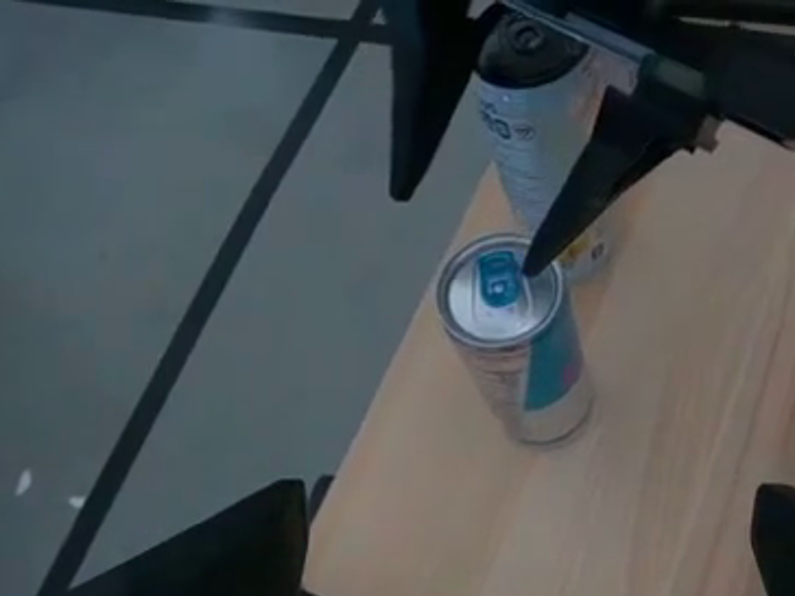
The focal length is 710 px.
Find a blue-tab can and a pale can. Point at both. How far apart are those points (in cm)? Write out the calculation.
Blue-tab can: pixel (507, 313), depth ≈ 27.6 cm
Pale can: pixel (540, 68), depth ≈ 28.7 cm
Offset in the image plane ≈ 10.3 cm
Depth offset = 28.7 − 27.6 = 1.1 cm
Straight-line distance = √(offset in the image plane² + depth offset²) = √(10.3² + 1.1²) = 10.4 cm
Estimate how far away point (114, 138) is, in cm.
206.7
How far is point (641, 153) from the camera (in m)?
0.237
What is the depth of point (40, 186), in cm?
206.0
